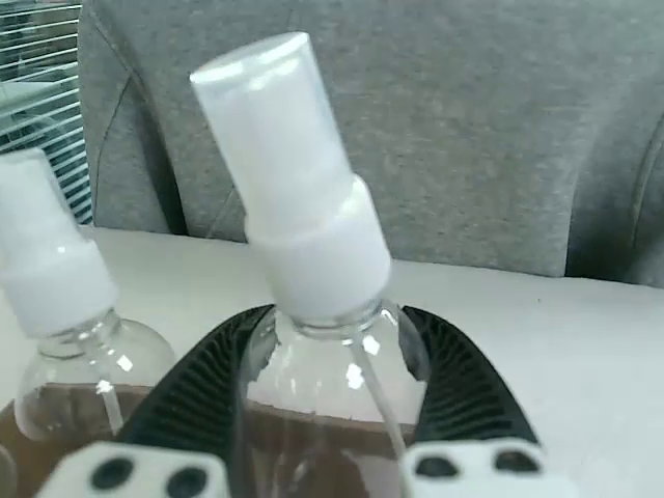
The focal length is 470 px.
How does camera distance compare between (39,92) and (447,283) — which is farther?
(39,92)

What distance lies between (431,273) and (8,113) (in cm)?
86.7

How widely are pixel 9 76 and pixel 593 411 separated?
1.06 m

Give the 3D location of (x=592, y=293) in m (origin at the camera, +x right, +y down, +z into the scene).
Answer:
(0.160, 0.028, 0.300)

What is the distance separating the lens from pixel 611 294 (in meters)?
0.30

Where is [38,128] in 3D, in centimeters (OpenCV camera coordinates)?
(-57.3, -22.9, 88.3)

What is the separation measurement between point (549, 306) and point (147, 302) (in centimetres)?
25.5

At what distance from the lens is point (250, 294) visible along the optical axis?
0.31m

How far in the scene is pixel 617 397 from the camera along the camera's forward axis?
232 mm

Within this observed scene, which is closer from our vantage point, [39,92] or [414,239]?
[414,239]

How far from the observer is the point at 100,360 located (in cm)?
11.7

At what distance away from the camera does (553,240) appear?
0.29 meters

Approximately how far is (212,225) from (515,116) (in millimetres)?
240

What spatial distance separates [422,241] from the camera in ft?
1.01

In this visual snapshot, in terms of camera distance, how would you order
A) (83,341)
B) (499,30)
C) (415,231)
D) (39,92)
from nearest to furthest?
1. (83,341)
2. (499,30)
3. (415,231)
4. (39,92)

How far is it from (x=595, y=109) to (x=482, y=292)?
12.2 centimetres

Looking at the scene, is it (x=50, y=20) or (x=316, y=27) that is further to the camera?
(x=50, y=20)

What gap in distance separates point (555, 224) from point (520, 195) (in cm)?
3.0

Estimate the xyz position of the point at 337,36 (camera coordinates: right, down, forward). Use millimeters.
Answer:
(-3, -112, 246)

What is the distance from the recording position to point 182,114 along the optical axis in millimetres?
324

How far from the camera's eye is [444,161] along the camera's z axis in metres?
0.27

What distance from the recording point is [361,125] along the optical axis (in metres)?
0.27

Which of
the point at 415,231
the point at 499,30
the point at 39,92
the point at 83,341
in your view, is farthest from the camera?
the point at 39,92
